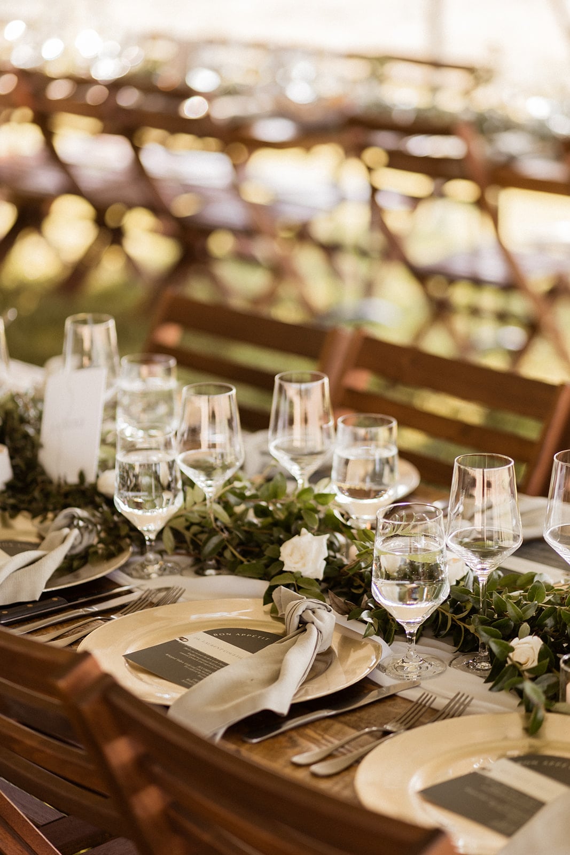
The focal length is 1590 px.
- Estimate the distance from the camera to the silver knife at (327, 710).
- ~4.9 ft
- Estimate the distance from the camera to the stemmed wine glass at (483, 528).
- ~5.3 ft
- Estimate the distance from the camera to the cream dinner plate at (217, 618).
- ~5.5 ft
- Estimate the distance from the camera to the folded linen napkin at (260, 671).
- ~5.0 ft
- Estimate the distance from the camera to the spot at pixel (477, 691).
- ~5.0 ft
